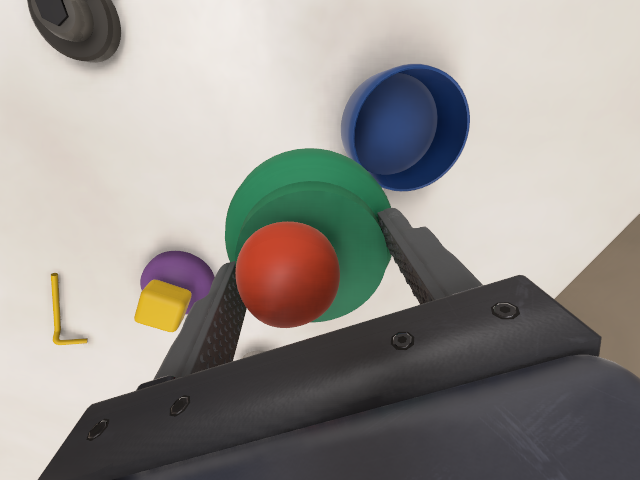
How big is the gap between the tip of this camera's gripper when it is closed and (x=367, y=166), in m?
0.245

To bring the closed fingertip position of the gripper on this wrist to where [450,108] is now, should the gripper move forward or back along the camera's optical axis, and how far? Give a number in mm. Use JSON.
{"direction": "forward", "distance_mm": 153}

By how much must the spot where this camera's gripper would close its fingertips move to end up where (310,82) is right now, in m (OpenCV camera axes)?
(-0.006, -0.185, 0.172)

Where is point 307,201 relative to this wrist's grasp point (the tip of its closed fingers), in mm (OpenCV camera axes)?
(-1, -24, -25)

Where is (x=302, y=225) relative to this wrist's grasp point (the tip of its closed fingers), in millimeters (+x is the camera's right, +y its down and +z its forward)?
(-2, -12, -39)

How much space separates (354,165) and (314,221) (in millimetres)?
40

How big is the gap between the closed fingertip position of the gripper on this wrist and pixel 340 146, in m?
0.240

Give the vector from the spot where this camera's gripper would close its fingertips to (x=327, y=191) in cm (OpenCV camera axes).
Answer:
(0.8, -2.8, -2.6)

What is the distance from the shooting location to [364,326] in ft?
0.215

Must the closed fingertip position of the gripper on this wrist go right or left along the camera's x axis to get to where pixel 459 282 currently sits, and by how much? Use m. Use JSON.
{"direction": "right", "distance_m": 0.046}

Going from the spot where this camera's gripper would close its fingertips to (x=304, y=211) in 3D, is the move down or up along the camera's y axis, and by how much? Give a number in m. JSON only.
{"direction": "up", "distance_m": 0.020}

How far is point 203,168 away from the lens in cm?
36.4

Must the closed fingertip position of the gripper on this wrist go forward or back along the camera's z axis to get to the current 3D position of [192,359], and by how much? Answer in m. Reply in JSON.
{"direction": "back", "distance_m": 0.059}

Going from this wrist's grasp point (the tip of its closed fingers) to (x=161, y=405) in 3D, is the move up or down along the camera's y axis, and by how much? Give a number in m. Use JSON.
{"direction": "down", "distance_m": 0.031}

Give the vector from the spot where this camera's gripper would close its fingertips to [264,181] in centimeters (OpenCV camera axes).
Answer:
(-2.3, -3.6, -1.3)

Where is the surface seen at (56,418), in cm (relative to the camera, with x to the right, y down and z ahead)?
(-50.6, 34.3, 55.4)

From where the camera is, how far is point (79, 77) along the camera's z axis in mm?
315

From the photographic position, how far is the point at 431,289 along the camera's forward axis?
8.7cm

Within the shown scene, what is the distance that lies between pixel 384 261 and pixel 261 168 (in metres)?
0.079

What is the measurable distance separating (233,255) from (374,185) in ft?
0.280
